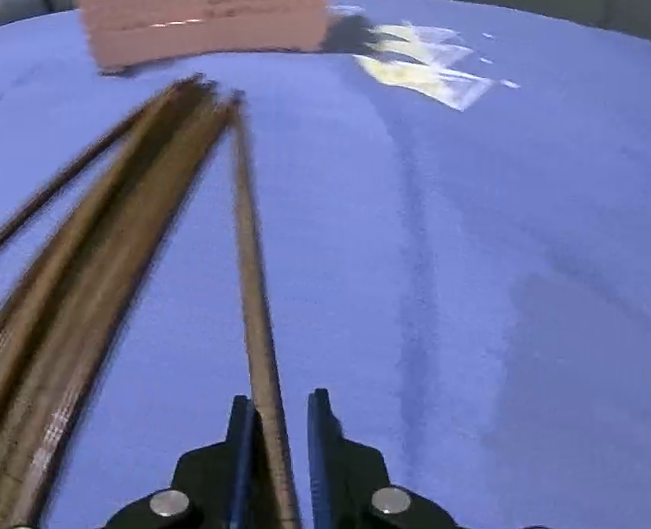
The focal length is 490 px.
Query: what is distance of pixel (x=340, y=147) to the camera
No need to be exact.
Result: approx. 21 centimetres
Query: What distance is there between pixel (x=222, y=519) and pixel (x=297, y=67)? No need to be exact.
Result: approx. 25 centimetres
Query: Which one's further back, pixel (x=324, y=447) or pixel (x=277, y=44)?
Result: pixel (x=277, y=44)
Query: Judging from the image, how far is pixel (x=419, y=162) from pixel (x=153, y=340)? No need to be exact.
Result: approx. 13 centimetres
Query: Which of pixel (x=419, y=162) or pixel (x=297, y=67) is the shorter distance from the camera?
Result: pixel (x=419, y=162)
